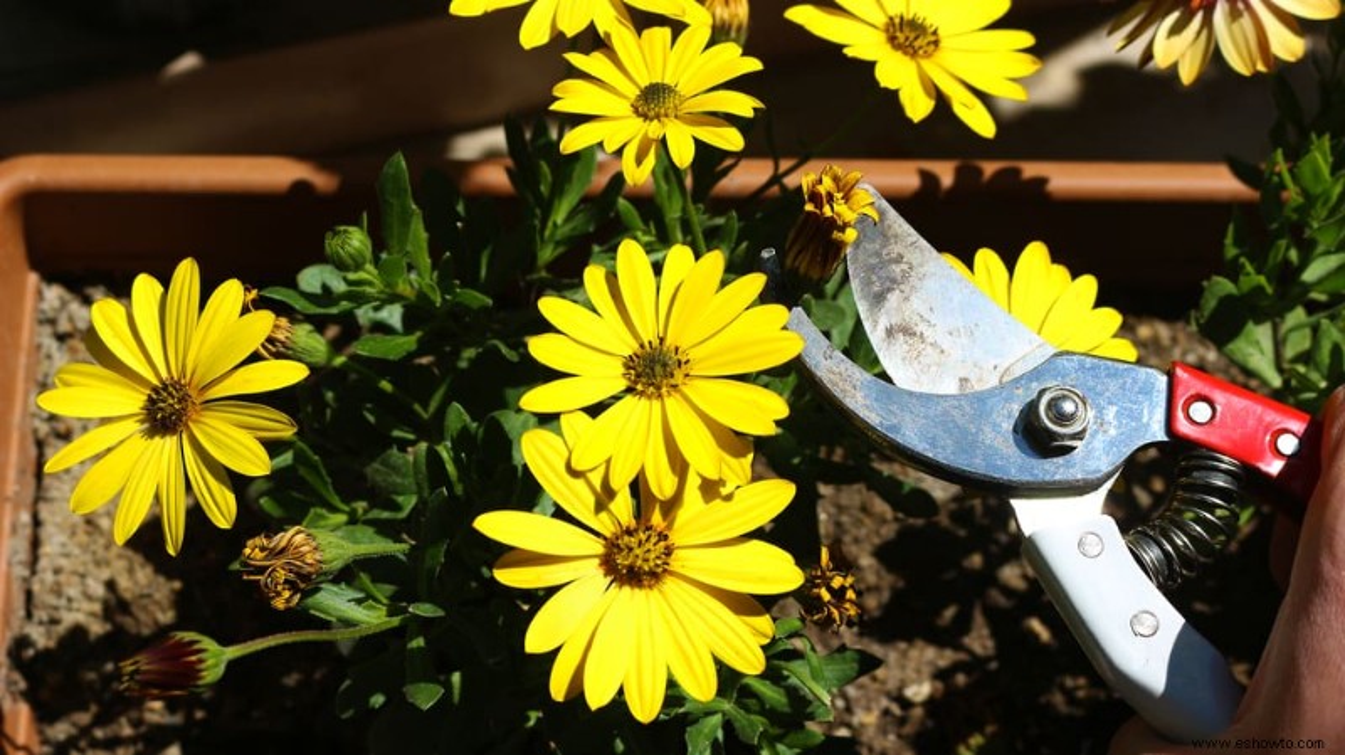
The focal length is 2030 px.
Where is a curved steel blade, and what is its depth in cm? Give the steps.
Position in the image: (932, 313)
Opposite edges: (856, 241), (1002, 382)
Size in the image = sqrt((1002 - 856)^2 + (382 - 241)^2) = 203 px
Actual size: about 4.3 cm
Depth = focal length * actual size / size in the image = 2030 * 4.3 / 203 = 43.0 cm
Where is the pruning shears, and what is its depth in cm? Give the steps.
Position in the image: (1061, 459)
Opposite edges: (849, 258), (1238, 686)
Size in the image = sqrt((1238 - 849)^2 + (686 - 258)^2) = 578 px
Actual size: about 11.6 cm
Depth = focal length * actual size / size in the image = 2030 * 11.6 / 578 = 40.7 cm
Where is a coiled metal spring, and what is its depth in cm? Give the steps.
Position in the image: (1191, 518)
Opposite edges: (1150, 580), (1229, 458)
Size in the image = sqrt((1229 - 1150)^2 + (580 - 458)^2) = 145 px
Actual size: about 2.9 cm
Depth = focal length * actual size / size in the image = 2030 * 2.9 / 145 = 40.6 cm
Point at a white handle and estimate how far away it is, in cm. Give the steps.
Position in the image: (1134, 631)
Opposite edges: (1046, 528), (1219, 732)
Size in the image = sqrt((1219 - 1046)^2 + (732 - 528)^2) = 267 px
Actual size: about 5.2 cm
Depth = focal length * actual size / size in the image = 2030 * 5.2 / 267 = 39.5 cm
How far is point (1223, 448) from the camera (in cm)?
40.7
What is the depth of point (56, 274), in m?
0.550
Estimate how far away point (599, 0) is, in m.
0.430
